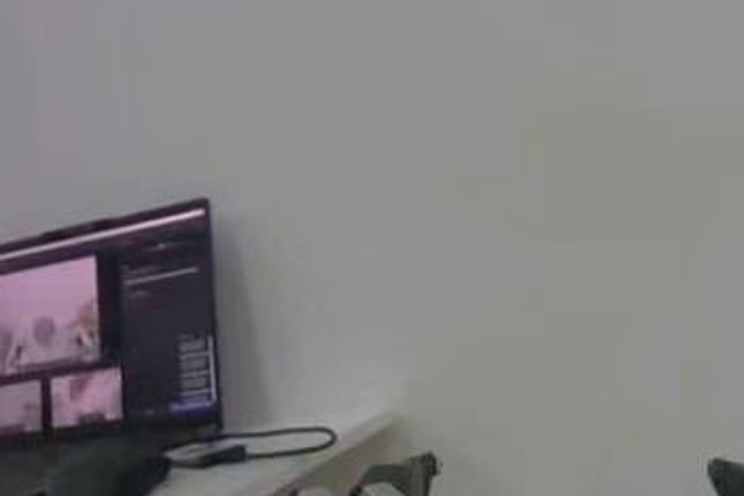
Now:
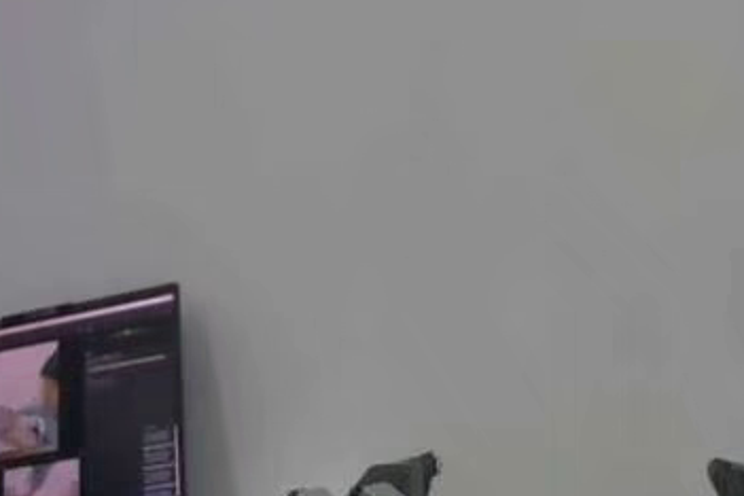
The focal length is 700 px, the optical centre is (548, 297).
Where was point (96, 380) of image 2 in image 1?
[133, 293]
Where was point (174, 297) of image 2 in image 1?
[205, 212]
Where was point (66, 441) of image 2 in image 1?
[107, 351]
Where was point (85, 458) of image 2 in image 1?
[125, 367]
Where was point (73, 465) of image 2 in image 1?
[114, 373]
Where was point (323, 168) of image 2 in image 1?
[347, 83]
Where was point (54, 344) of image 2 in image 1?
[91, 259]
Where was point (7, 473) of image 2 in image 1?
[53, 381]
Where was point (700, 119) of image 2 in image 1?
[723, 28]
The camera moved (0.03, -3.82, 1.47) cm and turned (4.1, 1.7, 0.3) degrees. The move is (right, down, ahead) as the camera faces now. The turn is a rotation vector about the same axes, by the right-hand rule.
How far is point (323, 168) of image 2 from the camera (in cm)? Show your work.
Match in image 1: (347, 83)
Lens distortion: small
Without the rotation = (347, 83) rotated by (-4.1, -1.7, -0.3) degrees = (327, 136)
Shift in y = 136 − 168 = -32 px
Pixels from centre = 136 − 297 = -161 px
Depth = (focal length × move down − pixels from centre × move ahead) / shift = (700 × (-3.82) − (-161) × 1.47) / (-32) = (-2674 − (-236.67)) / (-32) = -2437.33 / (-32) = 76.2 cm
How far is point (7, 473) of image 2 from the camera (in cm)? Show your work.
Match in image 1: (53, 381)
Lens distortion: too large to triangulate
Estimated depth ≈ 75.8 cm
